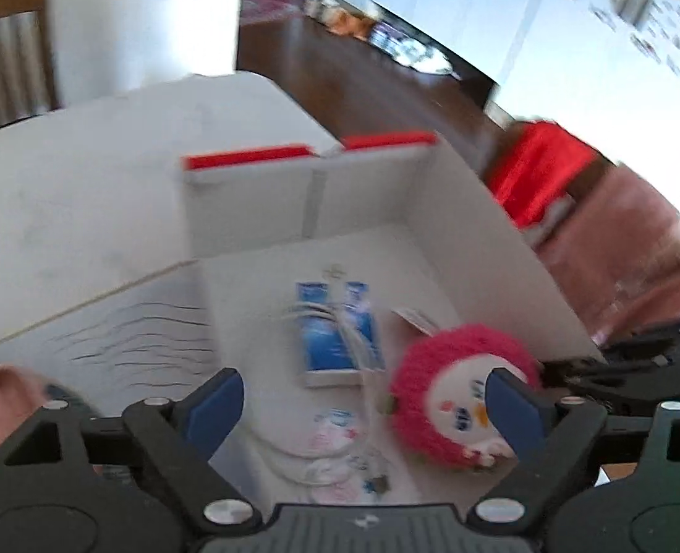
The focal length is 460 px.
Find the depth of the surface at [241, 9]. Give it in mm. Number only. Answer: 2394
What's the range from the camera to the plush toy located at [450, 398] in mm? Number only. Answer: 274
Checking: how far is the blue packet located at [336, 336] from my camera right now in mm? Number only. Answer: 330
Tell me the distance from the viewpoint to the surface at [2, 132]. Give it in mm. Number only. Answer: 438
